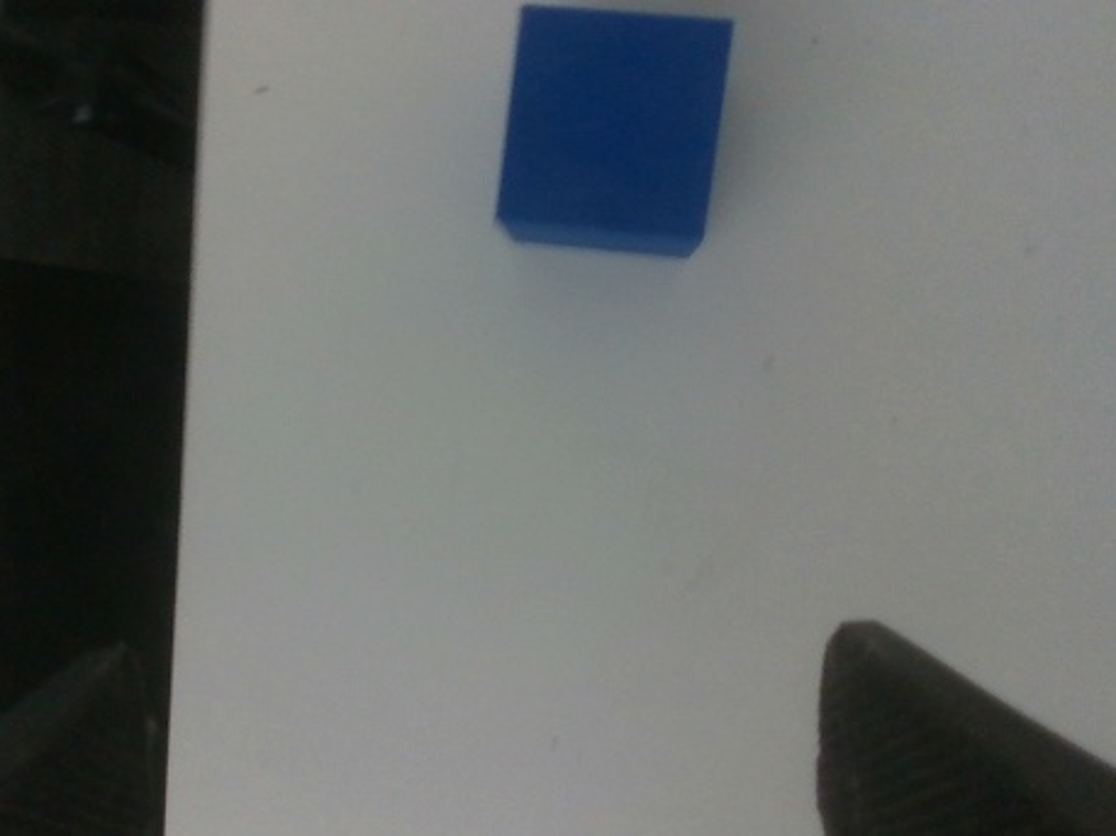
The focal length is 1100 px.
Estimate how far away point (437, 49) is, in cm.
30.0
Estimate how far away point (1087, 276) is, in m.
0.279
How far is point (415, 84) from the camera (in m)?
0.301
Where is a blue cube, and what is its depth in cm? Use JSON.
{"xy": [622, 71], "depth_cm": 24.6}
